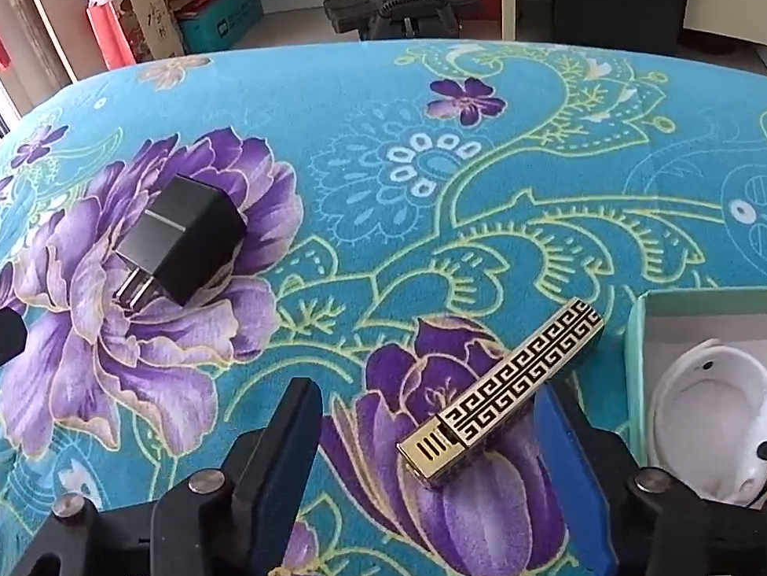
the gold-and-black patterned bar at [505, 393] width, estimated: 0.6 inches
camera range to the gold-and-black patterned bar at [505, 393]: 5.6 inches
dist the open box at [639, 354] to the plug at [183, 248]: 7.1 inches
